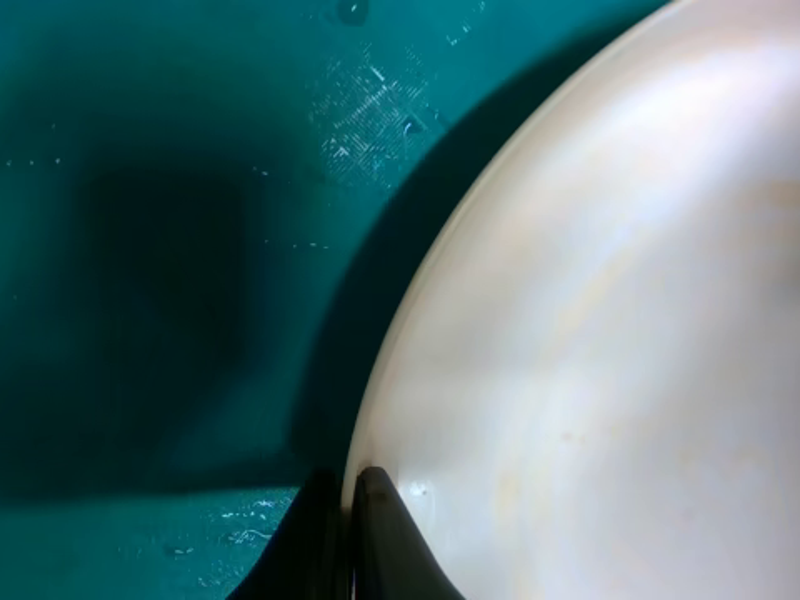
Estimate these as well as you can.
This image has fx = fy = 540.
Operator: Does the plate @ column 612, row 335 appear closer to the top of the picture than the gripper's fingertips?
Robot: yes
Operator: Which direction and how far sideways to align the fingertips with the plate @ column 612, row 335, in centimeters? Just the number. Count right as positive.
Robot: 5.3
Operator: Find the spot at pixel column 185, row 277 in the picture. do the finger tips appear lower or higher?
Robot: lower
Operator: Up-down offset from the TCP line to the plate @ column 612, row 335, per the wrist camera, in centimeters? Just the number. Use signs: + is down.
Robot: -2.0
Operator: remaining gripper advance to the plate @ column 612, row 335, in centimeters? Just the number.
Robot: 2.1
